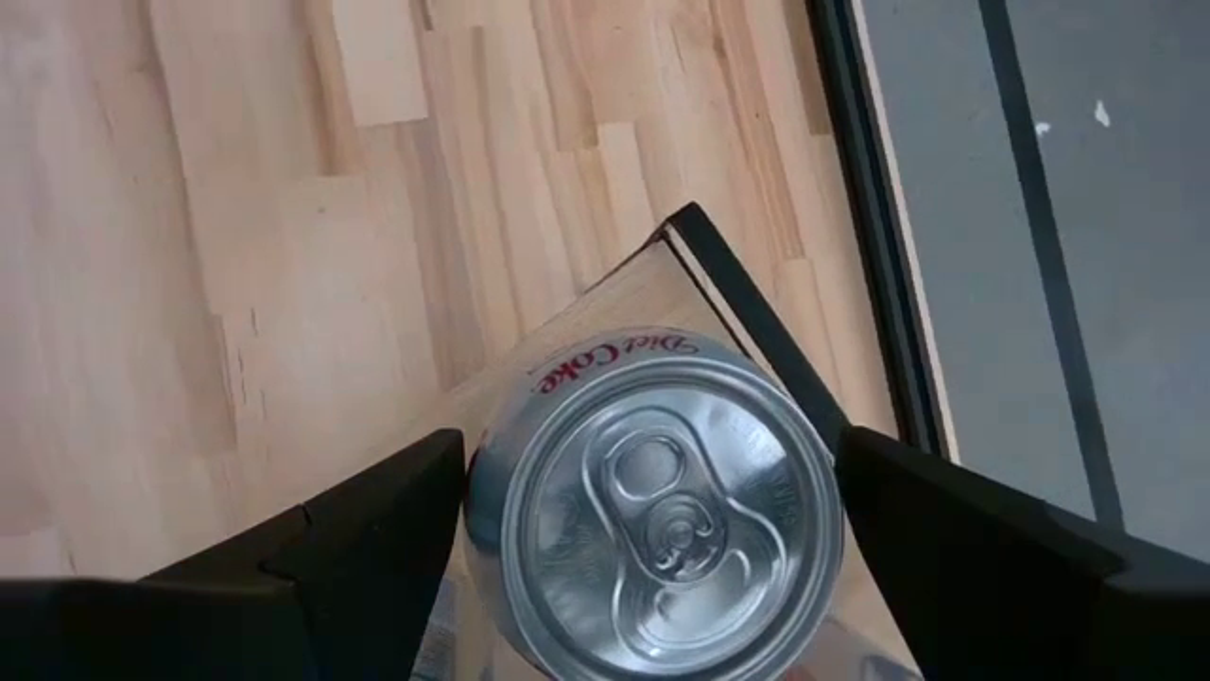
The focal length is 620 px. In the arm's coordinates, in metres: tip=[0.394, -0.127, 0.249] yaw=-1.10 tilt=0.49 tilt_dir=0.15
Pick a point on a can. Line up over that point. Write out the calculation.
Can: at (653, 511)
Where the gripper would land: (658, 449)
Error right in the picture ≈ -0.005 m
Error up in the picture ≈ -0.008 m
Picture right, in the arm's axes = (cos(yaw), sin(yaw)) = (cos(-1.10), sin(-1.10)) = (0.454, -0.891)
Picture up, in the arm's axes = (-sin(yaw), cos(yaw)) = (0.891, 0.454)
Move = error right * picture right + error up * picture up = -0.005 * (0.454, -0.891) + (-0.008) * (0.891, 0.454) = (-0.009, 0.001) m
Target = tip + move = (0.394, -0.127) + (-0.009, 0.001) = (0.385, -0.126) m
Length of the move = sqrt((-0.009)^2 + 0.001^2) = 0.009 m
Lined up to begin with (within 0.02 m)? 0.009 < 0.02, so yes
